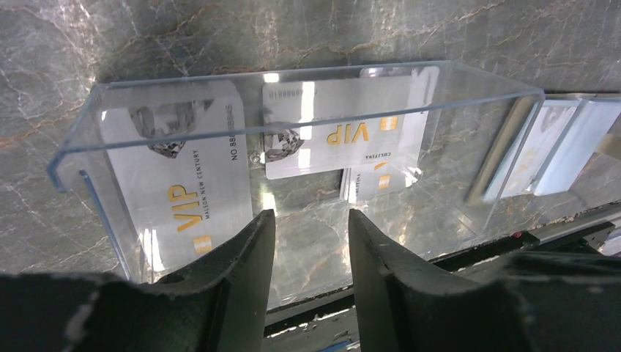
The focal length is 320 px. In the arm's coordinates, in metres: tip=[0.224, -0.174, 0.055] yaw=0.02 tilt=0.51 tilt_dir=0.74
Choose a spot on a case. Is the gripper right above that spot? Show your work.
Case: pixel (512, 125)
Going straight down, the gripper lands at: (281, 171)
Error right in the picture ≈ 0.183 m
Error up in the picture ≈ 0.002 m
Picture right, in the arm's axes = (cos(yaw), sin(yaw)) = (cos(0.02), sin(0.02)) = (1.000, 0.020)
Picture up, in the arm's axes = (-sin(yaw), cos(yaw)) = (-0.020, 1.000)
Move = error right · picture right + error up · picture up = 0.183 · (1.000, 0.020) + 0.002 · (-0.020, 1.000) = (0.183, 0.006) m
Target = tip + move = (0.224, -0.174) + (0.183, 0.006) = (0.407, -0.168) m
Length of the move = √(0.183² + 0.006²) = 0.183 m
Lined up (within 0.02 m)? 0.183 ≥ 0.02, so no
